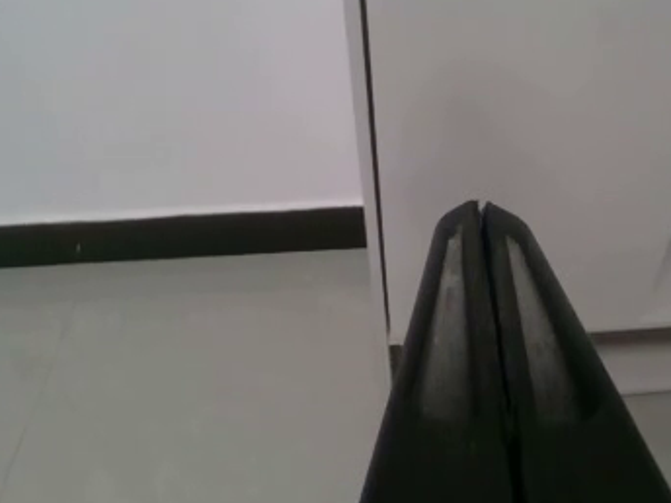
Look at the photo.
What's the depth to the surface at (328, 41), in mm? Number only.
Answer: 560
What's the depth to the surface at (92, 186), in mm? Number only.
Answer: 676
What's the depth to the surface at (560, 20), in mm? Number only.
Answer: 310
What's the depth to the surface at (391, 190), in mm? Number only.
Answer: 389
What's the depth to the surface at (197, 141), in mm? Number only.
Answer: 638
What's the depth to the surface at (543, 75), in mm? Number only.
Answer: 332
